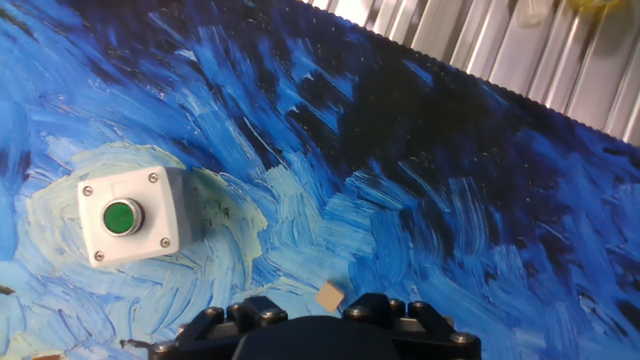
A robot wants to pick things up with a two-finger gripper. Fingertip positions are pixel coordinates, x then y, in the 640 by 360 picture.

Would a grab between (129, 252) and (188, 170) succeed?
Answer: No

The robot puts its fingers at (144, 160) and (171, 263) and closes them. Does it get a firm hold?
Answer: Yes

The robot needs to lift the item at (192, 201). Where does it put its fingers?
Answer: [[127, 166], [150, 265]]

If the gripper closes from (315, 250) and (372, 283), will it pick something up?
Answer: No

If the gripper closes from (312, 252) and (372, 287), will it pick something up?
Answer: No

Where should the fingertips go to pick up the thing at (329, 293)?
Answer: [[310, 280], [348, 307]]

